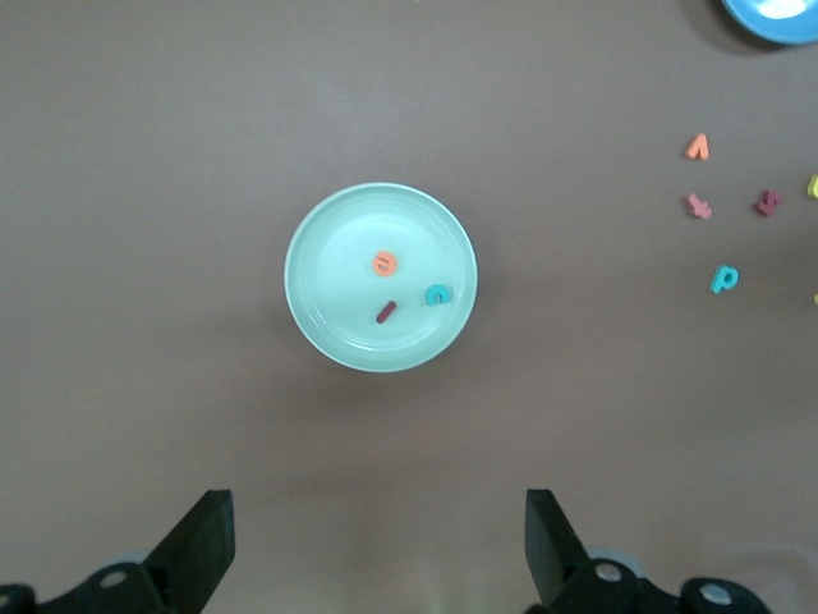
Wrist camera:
**Question:** Estimate the round pale mint-green plate at [336, 293]'s real width, not how big it looks in the image.
**Answer:** 19.8cm

